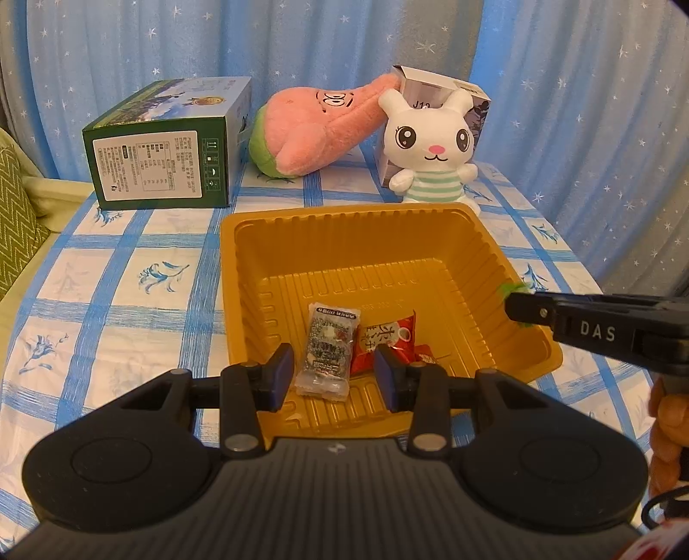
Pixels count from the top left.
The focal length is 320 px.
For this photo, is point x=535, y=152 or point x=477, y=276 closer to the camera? point x=477, y=276
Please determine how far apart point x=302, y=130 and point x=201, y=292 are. around 25 centimeters
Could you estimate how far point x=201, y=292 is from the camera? around 30 centimeters
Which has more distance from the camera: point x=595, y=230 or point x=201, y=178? point x=595, y=230
